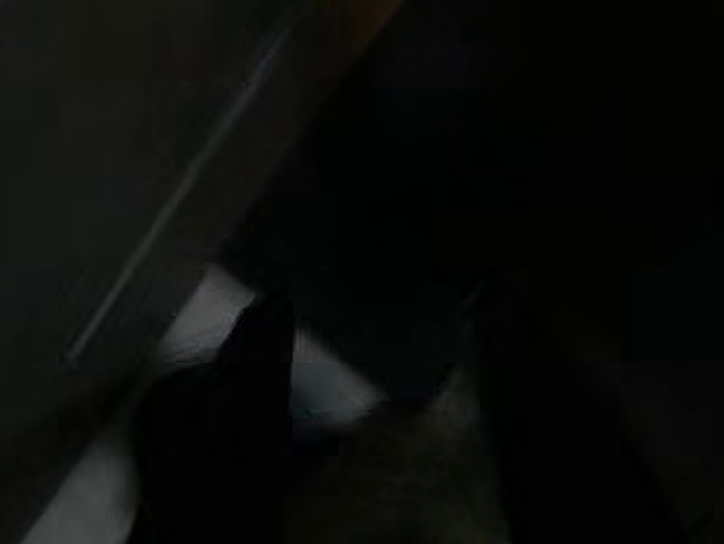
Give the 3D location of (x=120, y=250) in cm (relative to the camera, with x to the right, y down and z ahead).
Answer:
(-16.7, -1.5, 40.5)

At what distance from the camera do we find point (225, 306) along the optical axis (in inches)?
29.59

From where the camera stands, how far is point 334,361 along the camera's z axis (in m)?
0.75

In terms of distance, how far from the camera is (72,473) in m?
0.69

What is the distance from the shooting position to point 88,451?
691mm

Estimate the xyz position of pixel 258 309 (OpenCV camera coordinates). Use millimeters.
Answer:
(-17, 6, 97)

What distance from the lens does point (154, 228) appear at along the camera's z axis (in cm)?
43.7

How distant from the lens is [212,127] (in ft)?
1.40

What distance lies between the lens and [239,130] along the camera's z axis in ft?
1.58

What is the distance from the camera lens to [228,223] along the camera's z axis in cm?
62.2

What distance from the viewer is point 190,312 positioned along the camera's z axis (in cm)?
75.4
